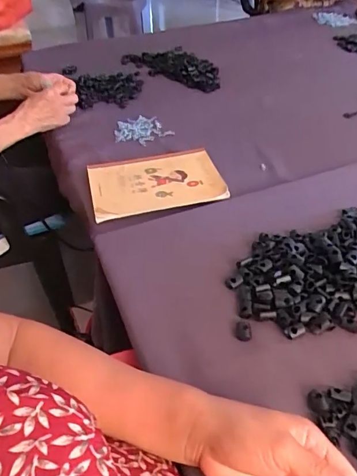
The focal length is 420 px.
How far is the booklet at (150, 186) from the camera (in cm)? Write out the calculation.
Edge pixels: (90, 196), (218, 171)
Actual size ≈ 21.0 cm
Size in pixels = √((218 − 90)² + (196 − 171)²) = 130 px
Depth = focal length × actual size / size in pixels = 420 × 21.0 / 130 = 67.8 cm
